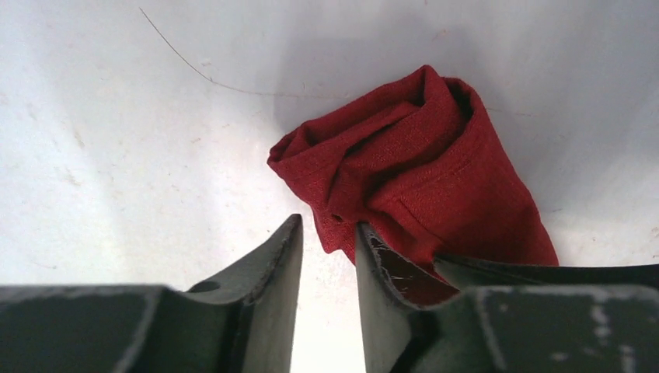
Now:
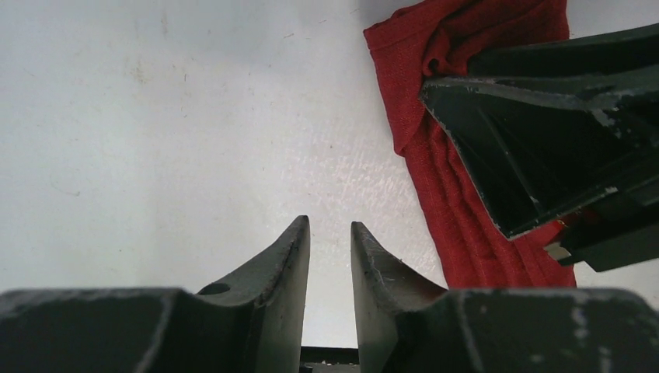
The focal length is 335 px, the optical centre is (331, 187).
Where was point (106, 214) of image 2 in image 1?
[82, 282]
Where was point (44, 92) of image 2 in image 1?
[0, 195]
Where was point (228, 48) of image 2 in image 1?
[142, 154]
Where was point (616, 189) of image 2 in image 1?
moved
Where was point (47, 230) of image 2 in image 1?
hidden
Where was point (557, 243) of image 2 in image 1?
moved
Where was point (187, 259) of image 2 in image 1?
hidden
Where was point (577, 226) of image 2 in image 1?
moved
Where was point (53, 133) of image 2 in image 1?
[18, 224]
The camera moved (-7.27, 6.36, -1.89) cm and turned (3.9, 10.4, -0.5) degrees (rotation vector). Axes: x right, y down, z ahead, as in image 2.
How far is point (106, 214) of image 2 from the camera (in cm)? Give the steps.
Match in image 1: (82, 282)
Lens distortion: small
Without the rotation = (82, 282) rotated by (-3.9, -10.4, 0.5) degrees = (-38, 324)
Parallax in x = -38 - 106 = -144 px
Pixels from centre = -38 - 331 = -369 px
Depth = (focal length * move right - pixels from centre * move ahead) / parallax = (335 * (-7.27) - (-369) * (-1.89)) / (-144) = (-2435.45 - 697.41) / (-144) = -3132.86 / (-144) = 21.8 cm
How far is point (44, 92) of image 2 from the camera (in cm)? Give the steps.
Match in image 1: (0, 195)
Lens distortion: small
Without the rotation = (0, 195) rotated by (-3.9, -10.4, 0.5) degrees = (-151, 219)
Parallax in x = -151 - 44 = -195 px
Pixels from centre = -151 - 331 = -482 px
Depth = (focal length * move right - pixels from centre * move ahead) / parallax = (335 * (-7.27) - (-482) * (-1.89)) / (-195) = (-2435.45 - 910.98) / (-195) = -3346.43 / (-195) = 17.2 cm
